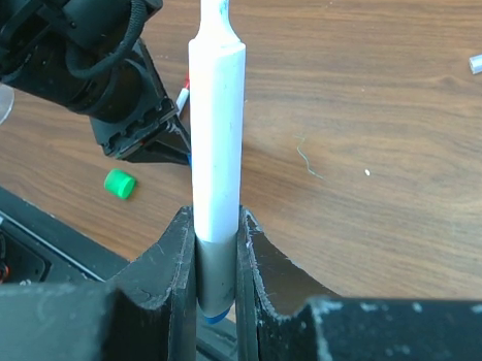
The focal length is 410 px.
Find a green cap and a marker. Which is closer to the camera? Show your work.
Green cap: at (120, 183), depth: about 45.3 cm
Marker: at (216, 48), depth: about 8.6 cm
Comparison: 8.6 < 45.3
Answer: marker
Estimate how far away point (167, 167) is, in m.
0.446
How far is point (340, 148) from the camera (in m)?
0.358
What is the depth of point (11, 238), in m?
0.524
